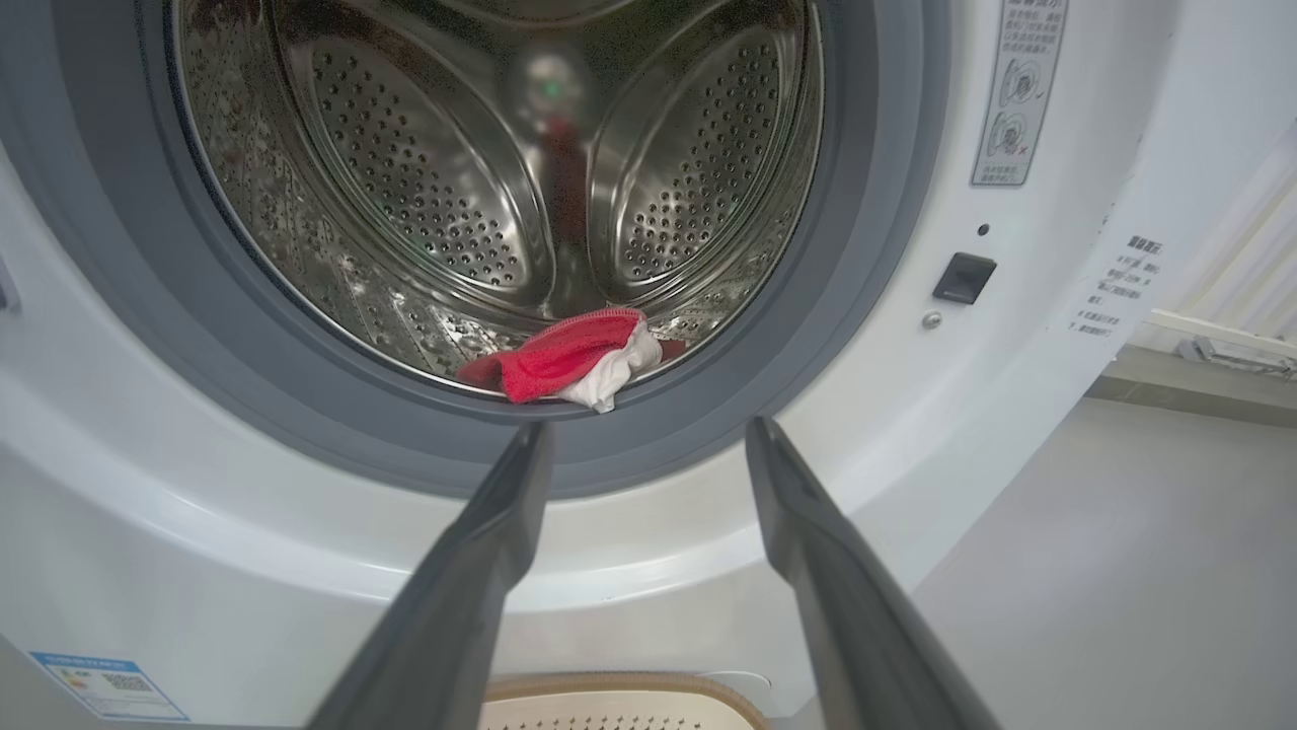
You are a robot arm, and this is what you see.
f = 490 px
Suppose the left side of the image were blacked out. Would the washing machine seen at [894, 191] be hidden?

No

If the robot turned its wrist camera as little as possible so that the washing machine seen at [894, 191] just slipped out of view, would it turn right or left?

Left

